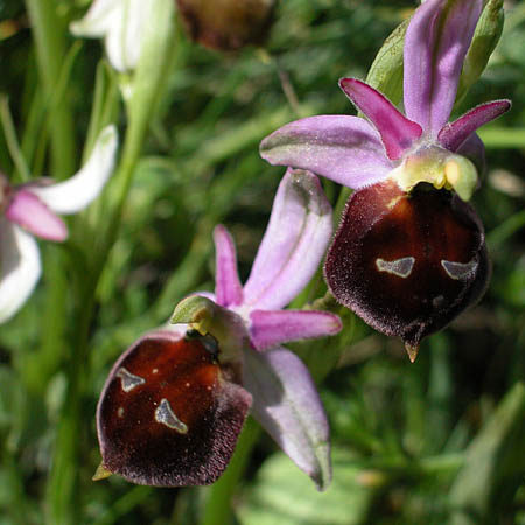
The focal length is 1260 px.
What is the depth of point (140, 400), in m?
0.098
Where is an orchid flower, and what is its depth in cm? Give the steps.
Pixel: (228, 362)
Endpoints: (146, 483), (328, 203)
Size in pixels = √((328 - 146)² + (483 - 203)²) = 334 px
True size ≈ 2.7 cm
Distance from the camera = focal length × true size / size in pixels = 1260 × 2.7 / 334 = 10.2 cm
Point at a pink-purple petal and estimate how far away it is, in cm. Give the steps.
Pixel: (291, 243)
Endpoints: (266, 309), (314, 175)
Size in pixels = √((314 - 266)² + (309 - 175)²) = 142 px
True size ≈ 1.2 cm
Distance from the camera = focal length × true size / size in pixels = 1260 × 1.2 / 142 = 10.6 cm
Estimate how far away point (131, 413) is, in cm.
9.7
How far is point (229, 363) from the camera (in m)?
0.103
